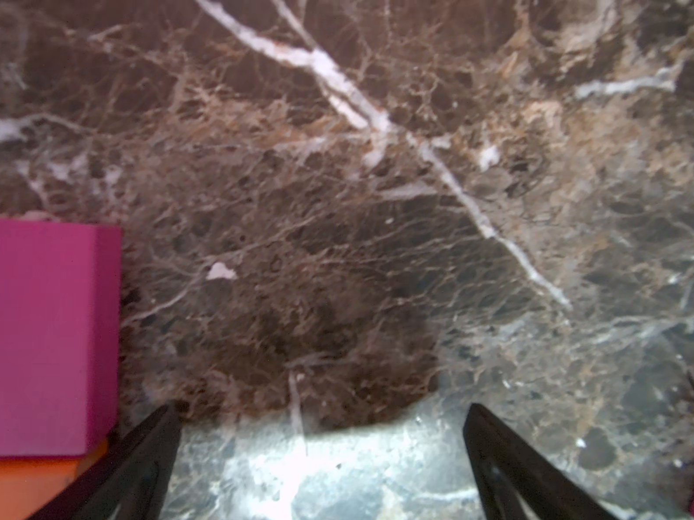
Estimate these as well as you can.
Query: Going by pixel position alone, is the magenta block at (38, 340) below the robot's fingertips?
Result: no
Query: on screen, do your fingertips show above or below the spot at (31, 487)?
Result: above
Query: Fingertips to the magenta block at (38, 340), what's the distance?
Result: 8.2 cm
